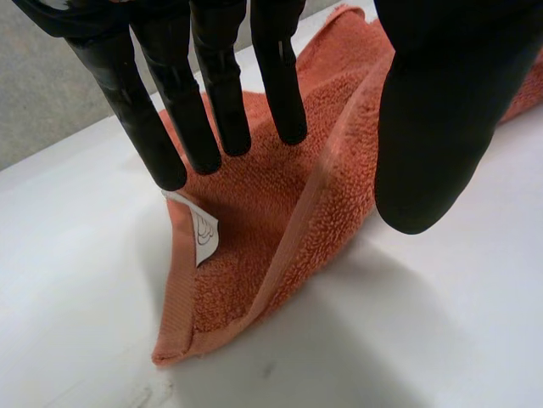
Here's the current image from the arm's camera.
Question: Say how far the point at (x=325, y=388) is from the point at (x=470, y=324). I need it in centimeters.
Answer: It's about 8.7 centimeters.

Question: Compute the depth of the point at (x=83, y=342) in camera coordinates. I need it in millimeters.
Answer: Estimated at 237 millimeters.

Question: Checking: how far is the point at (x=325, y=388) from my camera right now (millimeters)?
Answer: About 177 millimeters from the camera.

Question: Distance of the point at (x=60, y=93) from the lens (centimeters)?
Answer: Roughly 54.6 centimeters.

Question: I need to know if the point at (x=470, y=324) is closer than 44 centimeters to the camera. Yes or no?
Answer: yes

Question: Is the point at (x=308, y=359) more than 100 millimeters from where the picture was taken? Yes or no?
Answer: yes

